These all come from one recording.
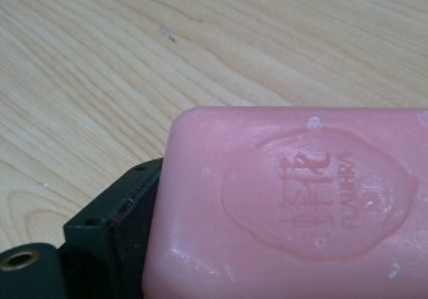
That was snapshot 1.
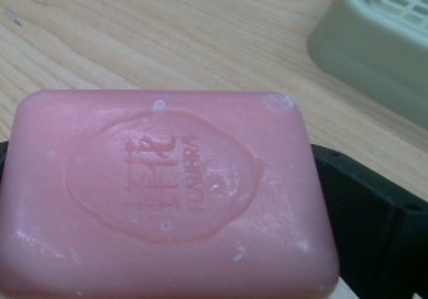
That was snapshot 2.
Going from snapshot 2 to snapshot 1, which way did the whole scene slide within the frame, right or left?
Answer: right
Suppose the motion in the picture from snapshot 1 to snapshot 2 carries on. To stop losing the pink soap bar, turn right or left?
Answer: left
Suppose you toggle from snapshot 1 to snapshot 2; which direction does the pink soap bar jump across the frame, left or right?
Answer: left
